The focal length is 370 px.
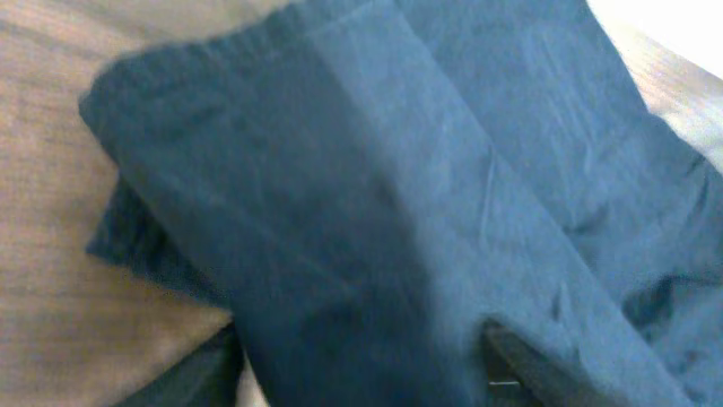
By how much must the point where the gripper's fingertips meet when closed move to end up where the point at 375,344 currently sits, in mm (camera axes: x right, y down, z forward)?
(5, 13, 27)

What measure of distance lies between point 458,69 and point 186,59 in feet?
0.446

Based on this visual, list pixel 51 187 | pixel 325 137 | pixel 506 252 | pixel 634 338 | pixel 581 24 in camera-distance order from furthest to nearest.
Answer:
1. pixel 581 24
2. pixel 634 338
3. pixel 506 252
4. pixel 325 137
5. pixel 51 187

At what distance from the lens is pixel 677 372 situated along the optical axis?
0.215 m

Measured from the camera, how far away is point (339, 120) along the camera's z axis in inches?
6.13

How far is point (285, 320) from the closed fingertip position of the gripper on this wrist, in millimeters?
31

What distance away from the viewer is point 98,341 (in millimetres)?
112

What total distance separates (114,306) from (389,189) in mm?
108

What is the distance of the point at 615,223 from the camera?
0.764ft

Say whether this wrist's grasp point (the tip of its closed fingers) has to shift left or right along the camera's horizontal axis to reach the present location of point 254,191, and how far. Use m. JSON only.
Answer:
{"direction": "left", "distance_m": 0.038}

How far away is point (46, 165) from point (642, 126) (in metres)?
0.352

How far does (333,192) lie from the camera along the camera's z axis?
146mm

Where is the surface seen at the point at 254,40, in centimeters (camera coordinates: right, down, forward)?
(-4.4, -6.5, 14.6)

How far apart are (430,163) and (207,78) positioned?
101 millimetres

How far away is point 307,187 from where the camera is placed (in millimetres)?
141

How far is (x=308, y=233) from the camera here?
0.134 meters

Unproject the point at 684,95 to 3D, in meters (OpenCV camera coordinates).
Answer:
(0.292, -0.099, 0.332)

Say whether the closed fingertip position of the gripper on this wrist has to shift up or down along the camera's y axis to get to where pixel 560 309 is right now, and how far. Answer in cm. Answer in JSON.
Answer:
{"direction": "down", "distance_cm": 2.0}

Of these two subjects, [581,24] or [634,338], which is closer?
[634,338]

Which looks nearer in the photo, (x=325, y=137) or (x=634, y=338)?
(x=325, y=137)

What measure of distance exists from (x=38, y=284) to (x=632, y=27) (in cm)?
41.9

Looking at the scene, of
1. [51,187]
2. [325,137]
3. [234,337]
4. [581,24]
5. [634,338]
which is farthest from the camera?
[581,24]

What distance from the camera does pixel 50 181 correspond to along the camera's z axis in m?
0.114

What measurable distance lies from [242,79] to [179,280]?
3.03 inches

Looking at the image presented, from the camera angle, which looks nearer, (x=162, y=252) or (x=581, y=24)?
(x=162, y=252)

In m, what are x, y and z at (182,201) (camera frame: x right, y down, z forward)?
(-0.059, -0.001, 0.118)

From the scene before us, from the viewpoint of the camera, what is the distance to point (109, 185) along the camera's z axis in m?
0.120
